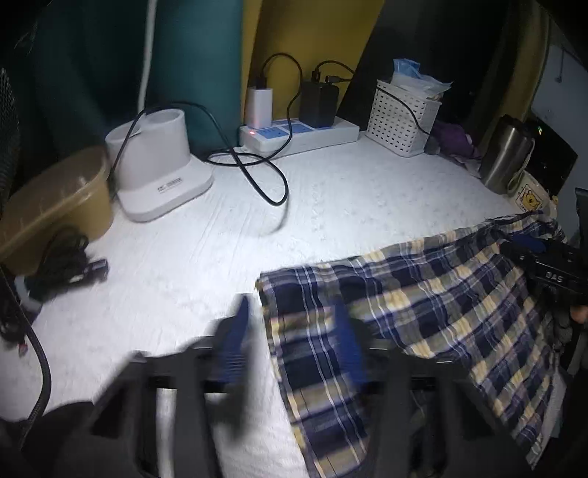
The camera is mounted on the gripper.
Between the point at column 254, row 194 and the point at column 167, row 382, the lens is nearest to the point at column 167, row 382.
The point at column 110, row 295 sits 12 centimetres from the camera.
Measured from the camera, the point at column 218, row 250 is 17 centimetres away.
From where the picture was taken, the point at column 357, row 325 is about 9 centimetres away.
